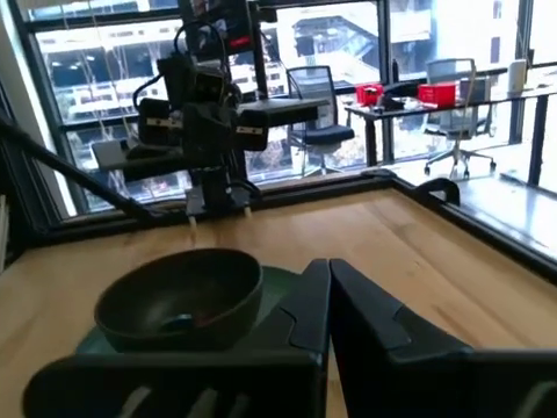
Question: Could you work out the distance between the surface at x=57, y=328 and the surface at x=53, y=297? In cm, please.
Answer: 8.9cm

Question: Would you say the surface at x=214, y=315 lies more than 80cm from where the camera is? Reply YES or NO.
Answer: NO

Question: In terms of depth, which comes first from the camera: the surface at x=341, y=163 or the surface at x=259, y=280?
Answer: the surface at x=259, y=280

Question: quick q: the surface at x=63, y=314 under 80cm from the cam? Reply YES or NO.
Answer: YES

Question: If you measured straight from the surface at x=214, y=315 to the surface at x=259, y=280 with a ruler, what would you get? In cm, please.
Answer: 7.9cm

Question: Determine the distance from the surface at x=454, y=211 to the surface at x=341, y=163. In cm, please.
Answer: 316.2cm

